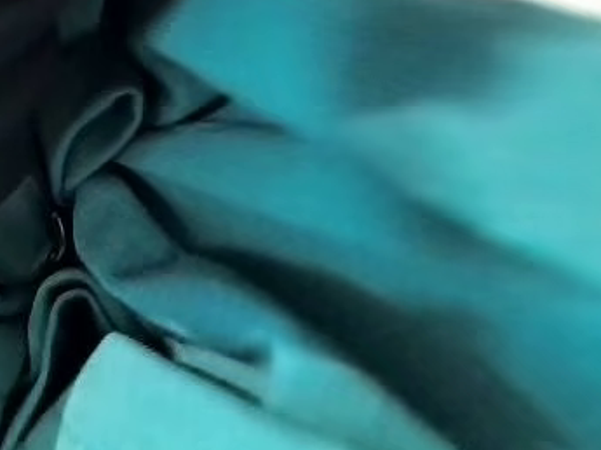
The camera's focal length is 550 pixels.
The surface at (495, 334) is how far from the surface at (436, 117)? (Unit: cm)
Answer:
My estimate is 4 cm.
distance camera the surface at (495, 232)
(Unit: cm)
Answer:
10 cm or so.
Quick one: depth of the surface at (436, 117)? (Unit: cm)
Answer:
10 cm.
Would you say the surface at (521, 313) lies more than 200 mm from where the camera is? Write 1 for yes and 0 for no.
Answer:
0
